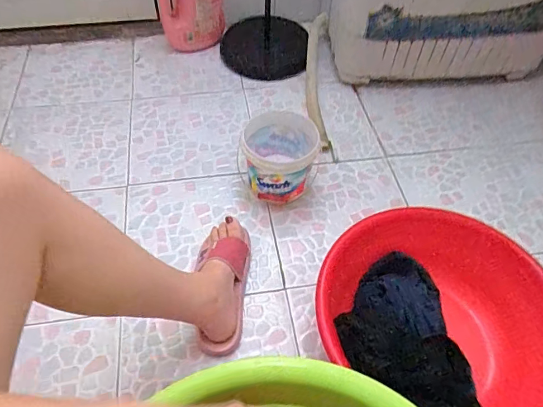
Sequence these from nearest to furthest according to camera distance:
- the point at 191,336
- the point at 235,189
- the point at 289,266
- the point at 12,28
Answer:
the point at 191,336
the point at 289,266
the point at 235,189
the point at 12,28

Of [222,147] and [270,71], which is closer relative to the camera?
[222,147]

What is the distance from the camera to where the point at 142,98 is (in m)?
1.06

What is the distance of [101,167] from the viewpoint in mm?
938

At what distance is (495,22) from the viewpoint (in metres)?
0.99

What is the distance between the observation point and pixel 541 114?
1076mm

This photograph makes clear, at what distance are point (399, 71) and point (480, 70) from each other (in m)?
0.20

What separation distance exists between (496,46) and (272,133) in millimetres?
598

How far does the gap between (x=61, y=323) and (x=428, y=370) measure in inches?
23.42

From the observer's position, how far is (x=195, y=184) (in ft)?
3.08

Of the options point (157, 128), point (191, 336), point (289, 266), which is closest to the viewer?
point (191, 336)

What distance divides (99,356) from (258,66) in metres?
0.82

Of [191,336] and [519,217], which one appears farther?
[519,217]

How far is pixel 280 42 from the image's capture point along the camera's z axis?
1.19 metres

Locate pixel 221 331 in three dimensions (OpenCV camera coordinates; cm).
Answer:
(-8.0, 20.6, 69.5)

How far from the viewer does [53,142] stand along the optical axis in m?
0.97

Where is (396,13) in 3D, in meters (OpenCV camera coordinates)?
(0.278, -0.420, 0.957)

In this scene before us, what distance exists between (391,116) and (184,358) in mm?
749

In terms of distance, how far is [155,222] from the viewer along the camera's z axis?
34.12 inches

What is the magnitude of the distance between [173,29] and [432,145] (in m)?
0.75

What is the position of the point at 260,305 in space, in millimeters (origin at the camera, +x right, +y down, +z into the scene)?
(-19, 182, 771)

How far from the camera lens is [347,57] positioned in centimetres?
110.5
